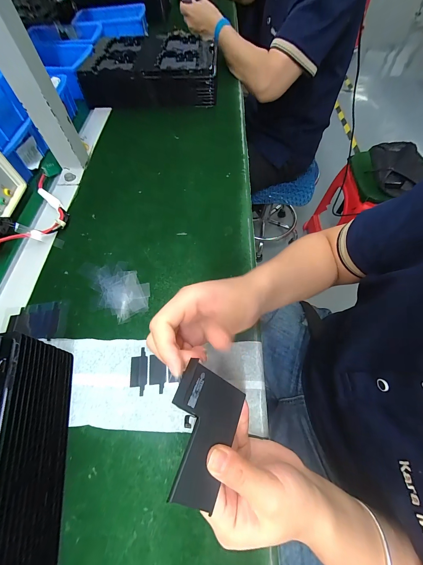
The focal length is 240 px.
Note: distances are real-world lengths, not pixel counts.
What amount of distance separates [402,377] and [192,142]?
1.661 feet

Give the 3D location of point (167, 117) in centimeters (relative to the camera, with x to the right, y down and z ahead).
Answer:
(-9.7, -35.9, 52.2)

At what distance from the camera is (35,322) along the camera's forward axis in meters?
0.296

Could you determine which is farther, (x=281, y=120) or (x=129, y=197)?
(x=281, y=120)

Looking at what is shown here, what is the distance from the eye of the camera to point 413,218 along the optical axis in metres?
0.227

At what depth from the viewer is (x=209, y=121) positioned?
1.694ft

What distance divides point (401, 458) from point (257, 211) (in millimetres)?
1098

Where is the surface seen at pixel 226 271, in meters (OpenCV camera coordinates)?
(0.020, -0.014, 0.326)

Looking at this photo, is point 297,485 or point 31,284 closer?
point 297,485

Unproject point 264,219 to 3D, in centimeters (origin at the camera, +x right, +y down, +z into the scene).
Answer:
(26.7, -31.5, 119.8)

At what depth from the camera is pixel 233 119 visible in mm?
513

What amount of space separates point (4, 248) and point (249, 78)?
613mm

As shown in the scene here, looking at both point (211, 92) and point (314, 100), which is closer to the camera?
point (211, 92)

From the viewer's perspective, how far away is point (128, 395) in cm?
25.5

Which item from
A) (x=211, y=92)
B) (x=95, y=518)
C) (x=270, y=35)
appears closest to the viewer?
(x=95, y=518)

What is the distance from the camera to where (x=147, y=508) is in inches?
8.29

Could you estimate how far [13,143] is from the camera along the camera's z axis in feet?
1.234

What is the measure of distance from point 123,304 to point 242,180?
285 mm

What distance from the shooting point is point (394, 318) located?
0.226 metres

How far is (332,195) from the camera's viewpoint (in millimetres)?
1133

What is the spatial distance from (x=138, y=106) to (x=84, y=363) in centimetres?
54.0

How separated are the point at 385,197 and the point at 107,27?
94.5 centimetres

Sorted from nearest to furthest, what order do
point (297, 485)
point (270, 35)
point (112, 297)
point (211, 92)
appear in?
point (297, 485) → point (112, 297) → point (211, 92) → point (270, 35)
